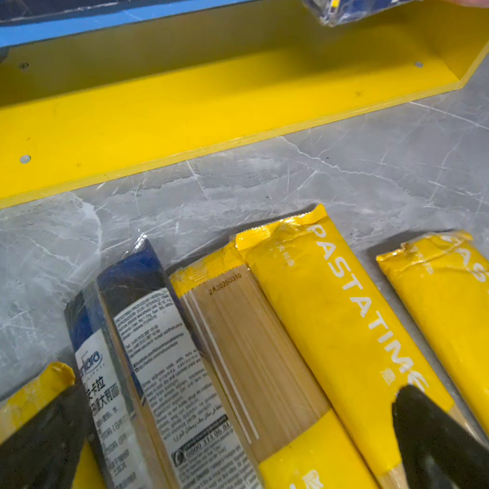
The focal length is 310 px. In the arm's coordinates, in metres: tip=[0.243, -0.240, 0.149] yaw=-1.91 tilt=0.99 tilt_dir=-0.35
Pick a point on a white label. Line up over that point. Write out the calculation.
White label: pixel (166, 358)
Spot straight below the gripper: (236, 413)
Gap right in the image: about -0.043 m
Gap up in the image: about 0.027 m
Image right, in the arm's axes = (cos(yaw), sin(yaw)) = (cos(-1.91), sin(-1.91)) = (-0.333, -0.943)
Image up, in the arm's axes = (-sin(yaw), cos(yaw)) = (0.943, -0.333)
Move = gap right * image right + gap up * image up = -0.043 * (-0.333, -0.943) + 0.027 * (0.943, -0.333) = (0.040, 0.032) m
Goal = tip + move = (0.243, -0.240) + (0.040, 0.032) = (0.283, -0.208) m
Length of the move = sqrt(0.040^2 + 0.032^2) = 0.051 m
Lined up already (within 0.02 m)? 0.051 >= 0.02, so no
